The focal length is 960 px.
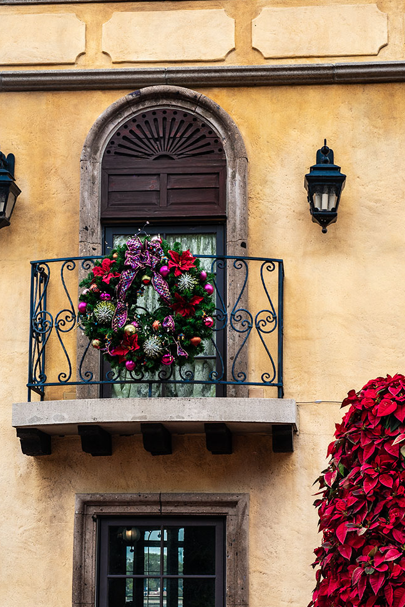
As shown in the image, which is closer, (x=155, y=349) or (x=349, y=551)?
(x=349, y=551)

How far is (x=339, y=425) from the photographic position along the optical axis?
585 cm

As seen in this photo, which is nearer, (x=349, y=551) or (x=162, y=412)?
(x=349, y=551)

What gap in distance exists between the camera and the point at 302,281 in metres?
7.73

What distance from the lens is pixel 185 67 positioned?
8112mm

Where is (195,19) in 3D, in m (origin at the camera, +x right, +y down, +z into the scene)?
(-0.06, -2.38, 8.23)

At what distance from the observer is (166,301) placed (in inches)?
282

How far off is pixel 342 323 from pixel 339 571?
2.60m

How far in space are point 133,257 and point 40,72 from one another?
2.03m

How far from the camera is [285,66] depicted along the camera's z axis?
26.2ft

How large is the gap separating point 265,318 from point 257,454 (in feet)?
3.58

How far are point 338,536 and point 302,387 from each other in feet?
7.35

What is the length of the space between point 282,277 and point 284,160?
3.33ft

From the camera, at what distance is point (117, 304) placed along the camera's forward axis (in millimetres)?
7188

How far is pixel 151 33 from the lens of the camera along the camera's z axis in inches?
324

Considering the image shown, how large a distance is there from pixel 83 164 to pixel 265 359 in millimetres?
2207

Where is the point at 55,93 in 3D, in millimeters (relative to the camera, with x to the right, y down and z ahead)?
(-1246, -1776, 8280)

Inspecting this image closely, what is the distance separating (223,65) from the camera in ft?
26.5

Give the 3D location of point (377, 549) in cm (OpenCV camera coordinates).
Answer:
(97, 137, 524)

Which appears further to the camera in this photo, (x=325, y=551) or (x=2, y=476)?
(x=2, y=476)

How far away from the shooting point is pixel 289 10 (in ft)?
26.8
